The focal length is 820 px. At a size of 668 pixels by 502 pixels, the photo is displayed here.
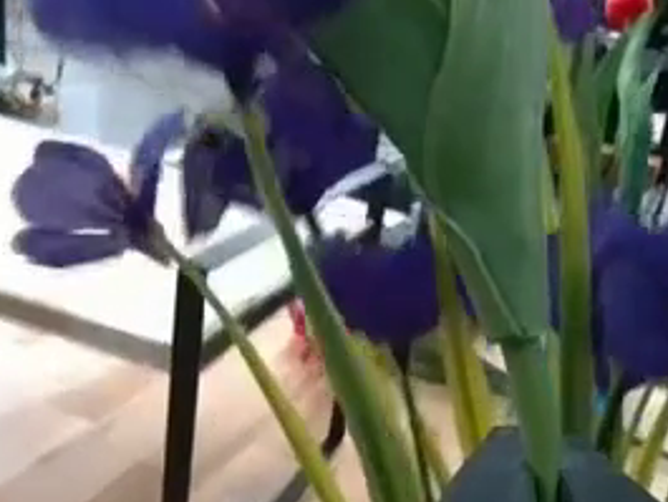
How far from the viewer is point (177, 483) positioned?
319mm

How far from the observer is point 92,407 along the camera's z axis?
52.8 centimetres

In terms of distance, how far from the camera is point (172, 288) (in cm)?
35.0

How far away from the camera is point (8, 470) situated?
1.508ft

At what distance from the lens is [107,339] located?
0.31 meters

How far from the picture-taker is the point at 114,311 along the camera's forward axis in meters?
0.32

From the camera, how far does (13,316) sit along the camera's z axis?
0.33 metres

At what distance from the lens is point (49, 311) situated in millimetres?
324
